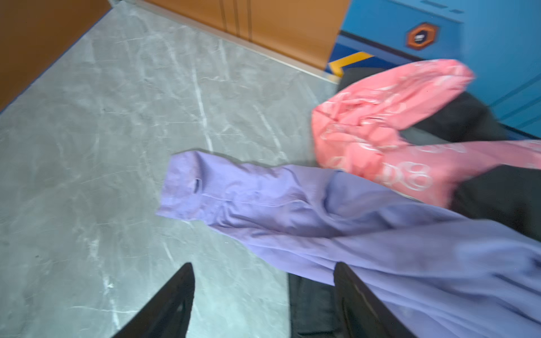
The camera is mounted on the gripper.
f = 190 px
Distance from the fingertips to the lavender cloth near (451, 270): 196 mm.
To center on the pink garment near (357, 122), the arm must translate right.
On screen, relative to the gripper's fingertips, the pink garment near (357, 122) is higher.
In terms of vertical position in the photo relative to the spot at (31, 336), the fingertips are further up.
